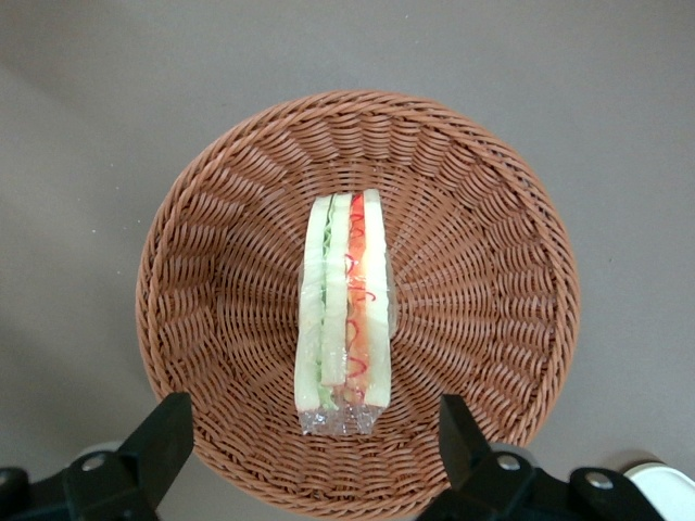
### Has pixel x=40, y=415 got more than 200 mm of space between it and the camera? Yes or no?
yes

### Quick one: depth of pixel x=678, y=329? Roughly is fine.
Close to 337 mm.

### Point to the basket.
x=489, y=272

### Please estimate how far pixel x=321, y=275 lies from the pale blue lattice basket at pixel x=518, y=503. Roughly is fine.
I can't find the pale blue lattice basket in this picture.

